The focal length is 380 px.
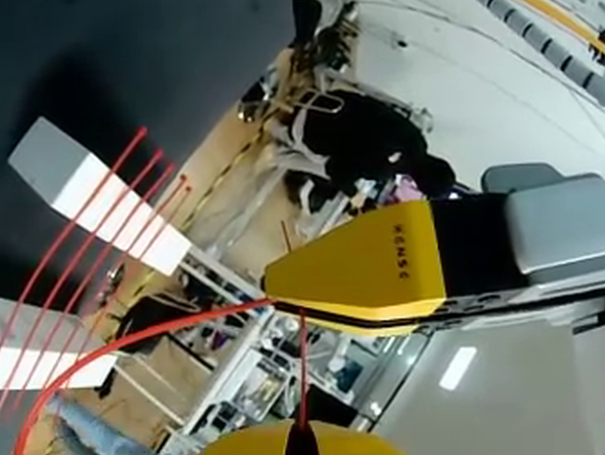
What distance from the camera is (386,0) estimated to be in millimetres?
2293

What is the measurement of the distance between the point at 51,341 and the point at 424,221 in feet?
1.554

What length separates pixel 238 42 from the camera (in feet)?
1.827

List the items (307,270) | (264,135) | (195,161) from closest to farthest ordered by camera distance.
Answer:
(307,270) → (195,161) → (264,135)

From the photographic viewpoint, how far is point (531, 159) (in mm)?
2806

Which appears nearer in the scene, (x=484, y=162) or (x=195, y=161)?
(x=195, y=161)

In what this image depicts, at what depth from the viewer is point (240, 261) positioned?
3.496 m

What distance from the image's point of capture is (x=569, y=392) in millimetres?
1934

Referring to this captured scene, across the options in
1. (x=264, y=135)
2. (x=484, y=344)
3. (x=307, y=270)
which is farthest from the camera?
(x=484, y=344)

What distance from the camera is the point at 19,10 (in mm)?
239

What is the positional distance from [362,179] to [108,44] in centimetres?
167.9

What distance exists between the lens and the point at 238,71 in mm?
599

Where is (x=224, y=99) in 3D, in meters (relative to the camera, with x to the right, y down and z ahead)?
(-0.130, -0.217, 0.612)

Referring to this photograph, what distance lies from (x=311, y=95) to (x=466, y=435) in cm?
309.4

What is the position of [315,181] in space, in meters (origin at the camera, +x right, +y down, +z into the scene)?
(0.108, -0.396, 3.259)

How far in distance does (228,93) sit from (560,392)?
273.4 cm

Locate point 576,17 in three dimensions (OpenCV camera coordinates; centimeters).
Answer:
(110.9, -88.8, 109.0)

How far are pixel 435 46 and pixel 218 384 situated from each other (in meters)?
2.617

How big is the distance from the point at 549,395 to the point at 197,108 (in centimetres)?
283.5

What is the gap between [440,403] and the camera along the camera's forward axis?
3965 mm

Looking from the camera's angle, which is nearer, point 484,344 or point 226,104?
point 226,104

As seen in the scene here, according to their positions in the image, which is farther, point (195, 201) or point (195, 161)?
point (195, 201)

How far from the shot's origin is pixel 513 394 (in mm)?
2629
